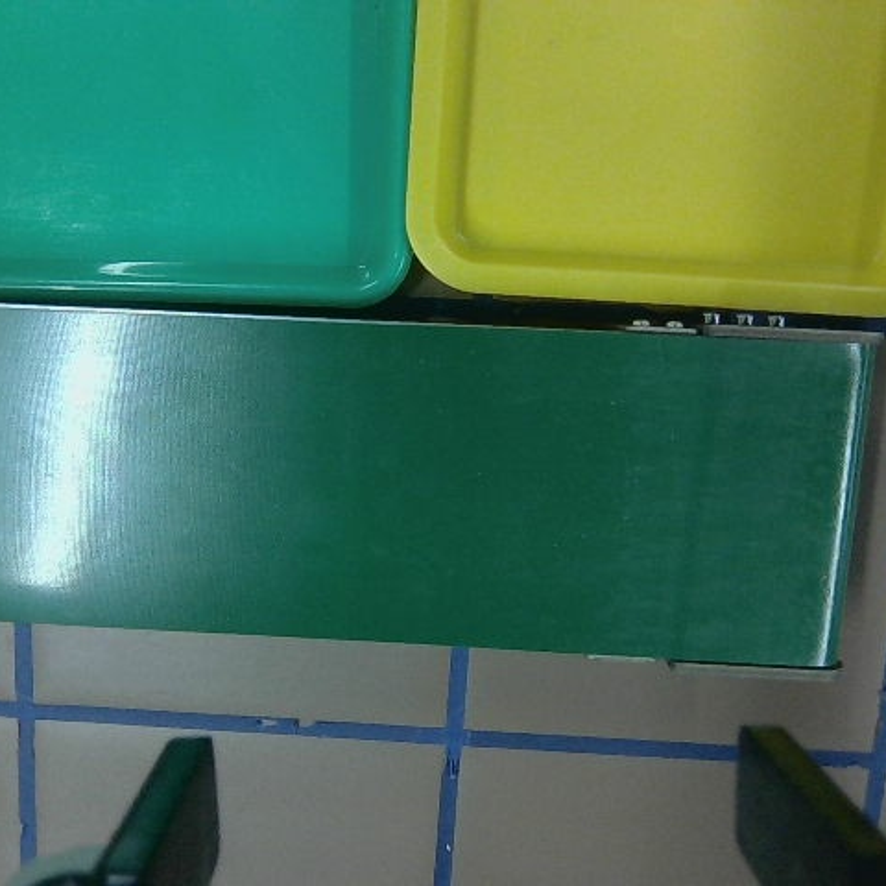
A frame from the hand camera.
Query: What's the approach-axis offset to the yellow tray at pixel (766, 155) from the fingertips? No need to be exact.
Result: The yellow tray at pixel (766, 155) is 29 centimetres ahead.
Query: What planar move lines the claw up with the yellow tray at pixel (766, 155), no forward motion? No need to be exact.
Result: Shift it 17 centimetres to the right and 17 centimetres up.
